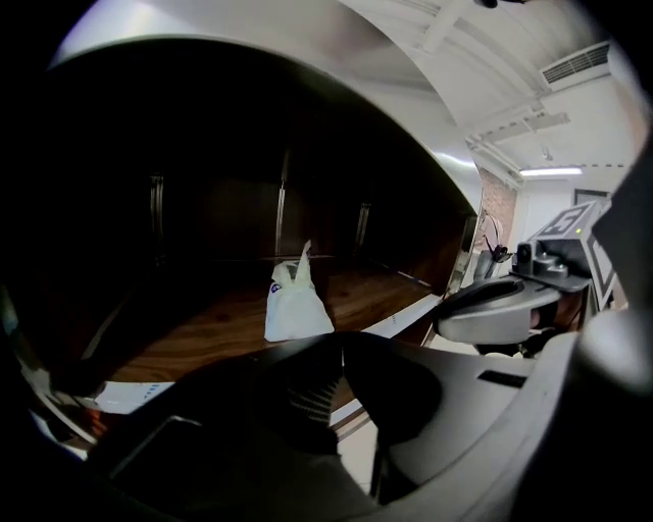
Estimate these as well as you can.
Query: What's the camera depth reading for the surface at x=334, y=327? I need it in centimetres. Leave out the unit.
Result: 21.5
Query: Is the surface at x=235, y=198 more in the foreground than the surface at x=265, y=214? Answer yes or no.
Result: Yes.
Query: Depth-wise, how much farther is the surface at x=286, y=225 than the surface at x=467, y=319? I need it in centimetres. Leave out the unit.
Result: 37.7
Query: Please report the distance between the lens and the surface at x=464, y=259. I need it in centimetres. Leave out the unit.
Result: 34.2
Query: What's the range from the camera to the surface at x=436, y=296? I need it in centimetres. Leave out the unit.
Result: 36.2
Query: Give an estimate of the distance between the surface at x=334, y=327 and the surface at x=235, y=198. I need it in centimetres. Leave out the unit.
Result: 39.4
